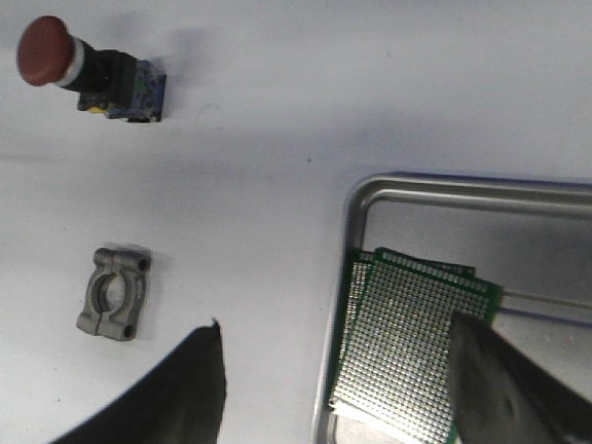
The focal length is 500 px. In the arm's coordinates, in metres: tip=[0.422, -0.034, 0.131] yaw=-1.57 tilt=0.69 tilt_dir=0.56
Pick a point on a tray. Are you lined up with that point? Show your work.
Tray: pixel (569, 250)
Spot straight below the gripper: (449, 341)
Gap right in the picture ≈ 0.053 m
Gap up in the picture ≈ 0.036 m
Picture right, in the arm's axes = (cos(yaw), sin(yaw)) = (cos(-1.57), sin(-1.57)) = (0.001, -1.000)
Picture up, in the arm's axes = (-sin(yaw), cos(yaw)) = (1.000, 0.001)
Move = gap right × picture right + gap up × picture up = 0.053 × (0.001, -1.000) + 0.036 × (1.000, 0.001) = (0.036, -0.053) m
Target = tip + move = (0.422, -0.034) + (0.036, -0.053) = (0.458, -0.087) m
Distance to move = √(0.036² + (-0.053)²) = 0.064 m
Lined up (within 0.02 m)? 0.064 ≥ 0.02, so no
